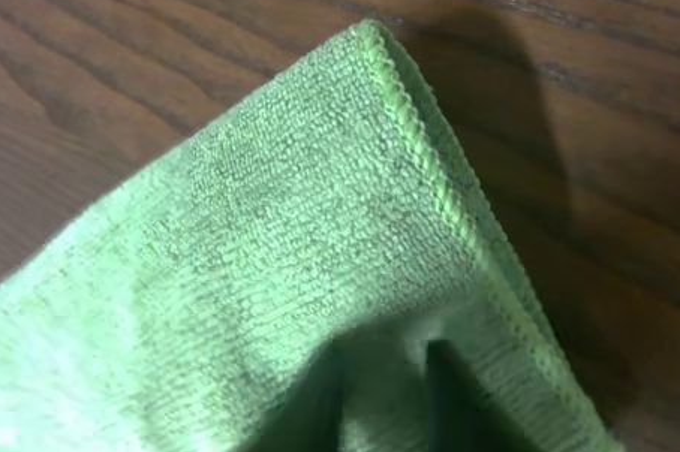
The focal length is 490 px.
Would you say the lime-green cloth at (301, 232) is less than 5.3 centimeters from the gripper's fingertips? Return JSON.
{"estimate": true}
